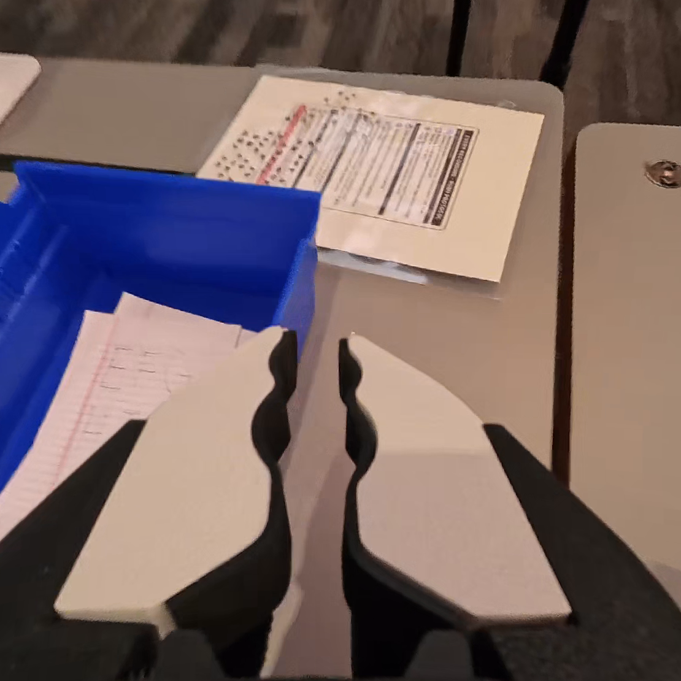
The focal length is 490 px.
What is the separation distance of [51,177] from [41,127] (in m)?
0.248

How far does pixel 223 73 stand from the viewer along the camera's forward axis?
1.765ft

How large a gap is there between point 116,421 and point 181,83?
1.248 ft

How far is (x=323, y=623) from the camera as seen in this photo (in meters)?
0.269

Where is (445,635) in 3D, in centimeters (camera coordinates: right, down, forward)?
(1.3, 3.6, 5.8)

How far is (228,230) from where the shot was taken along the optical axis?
0.334 meters

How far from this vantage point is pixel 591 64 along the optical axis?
1.635 m

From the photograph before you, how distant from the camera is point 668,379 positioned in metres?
0.361

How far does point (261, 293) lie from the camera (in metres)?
0.379

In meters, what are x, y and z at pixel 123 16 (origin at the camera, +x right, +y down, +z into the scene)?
(-0.868, -1.271, 2.021)

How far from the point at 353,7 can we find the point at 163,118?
5.689 ft

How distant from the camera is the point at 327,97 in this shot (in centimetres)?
50.4

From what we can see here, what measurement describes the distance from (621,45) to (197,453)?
6.741 ft

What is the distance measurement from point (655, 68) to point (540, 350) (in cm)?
169.8

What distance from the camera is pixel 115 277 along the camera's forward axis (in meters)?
0.400

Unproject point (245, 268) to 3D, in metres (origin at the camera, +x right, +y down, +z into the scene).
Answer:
(-0.070, -0.051, 0.359)

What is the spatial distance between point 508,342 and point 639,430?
0.346 ft

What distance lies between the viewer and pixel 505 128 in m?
0.463
